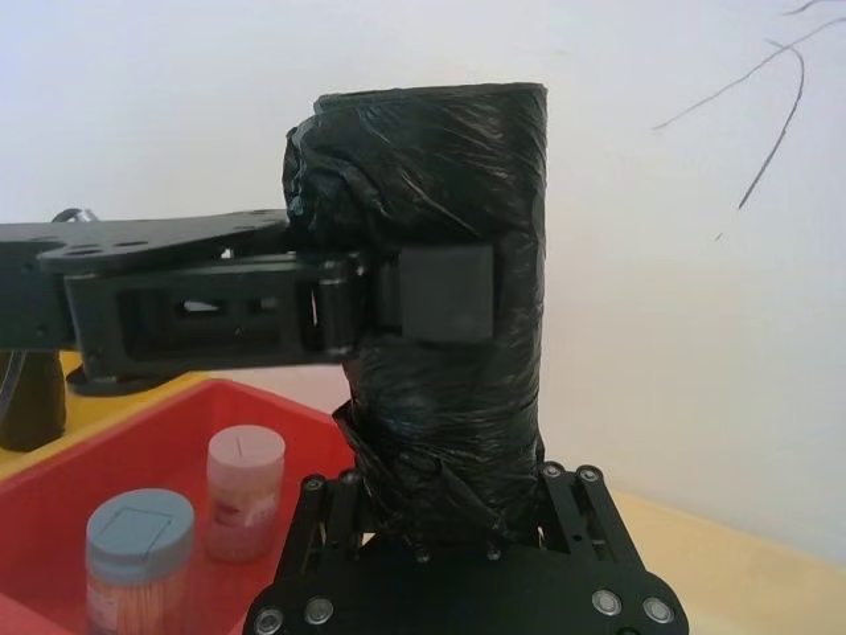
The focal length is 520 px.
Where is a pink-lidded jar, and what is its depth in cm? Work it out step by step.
Pixel: (245, 470)
Opposite edges: (243, 562), (247, 425)
Size in pixels = sqrt((247 - 243)^2 + (562 - 425)^2) = 137 px
Physical size ≈ 9.3 cm
Depth = focal length * physical size / size in pixels = 520 * 9.3 / 137 = 35.3 cm
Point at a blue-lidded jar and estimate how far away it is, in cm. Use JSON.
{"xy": [139, 535], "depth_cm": 26.2}
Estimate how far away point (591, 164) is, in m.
0.41
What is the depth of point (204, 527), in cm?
38.4
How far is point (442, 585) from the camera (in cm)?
10.3
